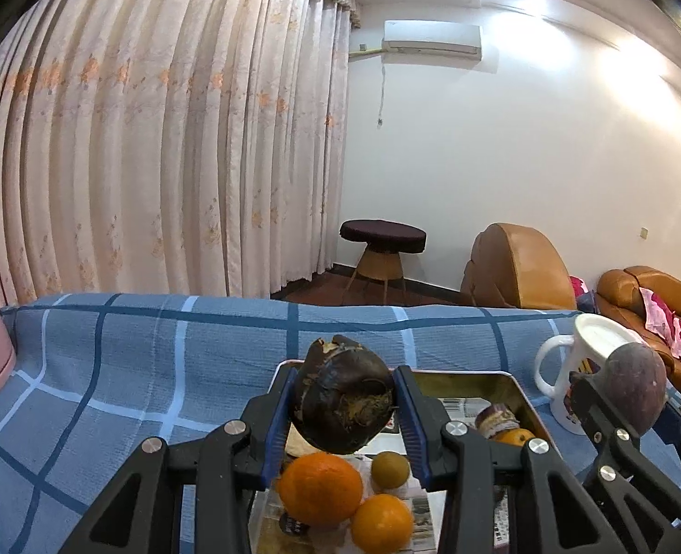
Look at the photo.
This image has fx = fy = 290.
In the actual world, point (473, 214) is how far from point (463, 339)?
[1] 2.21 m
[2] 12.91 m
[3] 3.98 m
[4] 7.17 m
1
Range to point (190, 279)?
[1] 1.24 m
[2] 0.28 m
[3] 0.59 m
1
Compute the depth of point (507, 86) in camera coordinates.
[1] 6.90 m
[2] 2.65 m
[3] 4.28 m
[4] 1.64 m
4
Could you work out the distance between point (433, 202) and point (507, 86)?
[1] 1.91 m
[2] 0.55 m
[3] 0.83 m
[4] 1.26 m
4
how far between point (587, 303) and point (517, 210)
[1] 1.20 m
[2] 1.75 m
1
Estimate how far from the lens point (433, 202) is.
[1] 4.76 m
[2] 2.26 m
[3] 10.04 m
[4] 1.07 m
2
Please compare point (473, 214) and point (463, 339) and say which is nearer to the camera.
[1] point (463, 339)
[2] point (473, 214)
1
